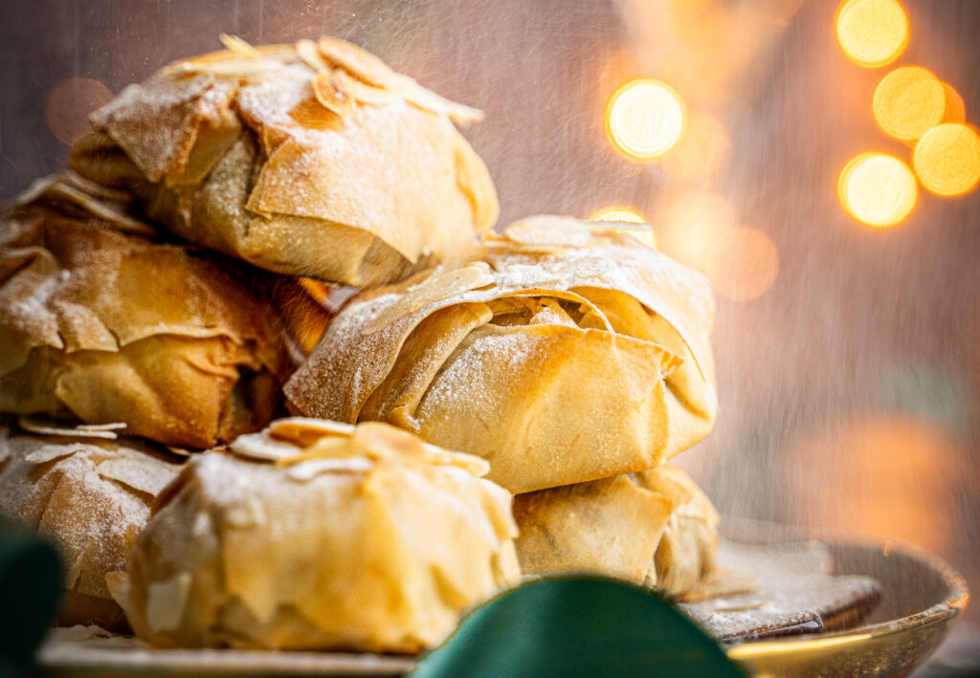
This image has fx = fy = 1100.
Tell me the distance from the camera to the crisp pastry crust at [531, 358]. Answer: The crisp pastry crust at [531, 358] sits about 16.9 centimeters away.
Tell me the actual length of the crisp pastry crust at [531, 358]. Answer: That's around 6.7 centimeters.
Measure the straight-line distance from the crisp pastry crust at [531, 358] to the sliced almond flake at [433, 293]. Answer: roughly 2.3 centimeters
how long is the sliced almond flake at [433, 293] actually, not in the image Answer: It comes to about 2.3 centimeters.
